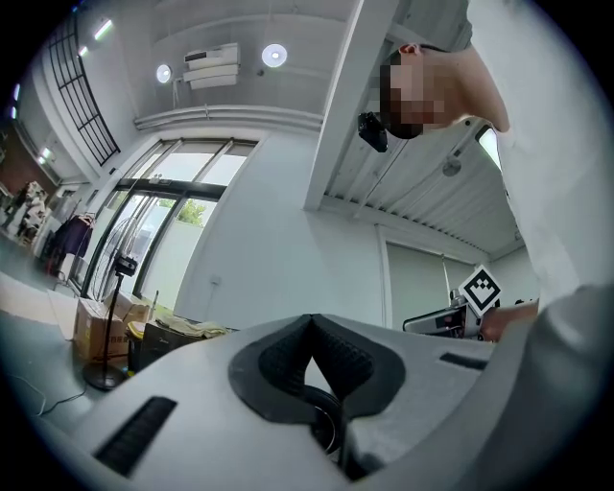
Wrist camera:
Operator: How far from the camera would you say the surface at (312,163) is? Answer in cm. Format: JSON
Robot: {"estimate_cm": 250}
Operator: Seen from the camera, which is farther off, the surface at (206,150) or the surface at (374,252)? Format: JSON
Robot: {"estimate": "surface at (206,150)"}
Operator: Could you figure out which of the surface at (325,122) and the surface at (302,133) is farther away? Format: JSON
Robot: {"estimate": "surface at (302,133)"}
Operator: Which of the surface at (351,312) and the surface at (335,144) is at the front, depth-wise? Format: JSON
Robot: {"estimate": "surface at (335,144)"}
